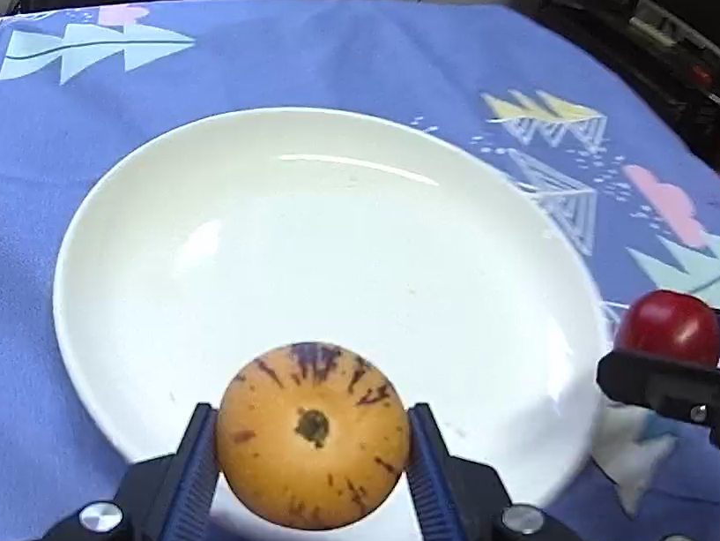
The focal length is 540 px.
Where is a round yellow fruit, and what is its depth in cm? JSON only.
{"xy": [312, 427], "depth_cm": 10.7}
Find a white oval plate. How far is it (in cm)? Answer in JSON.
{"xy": [244, 232], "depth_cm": 28.1}
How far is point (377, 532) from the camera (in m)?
0.160
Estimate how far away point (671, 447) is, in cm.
23.1
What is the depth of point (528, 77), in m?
0.479
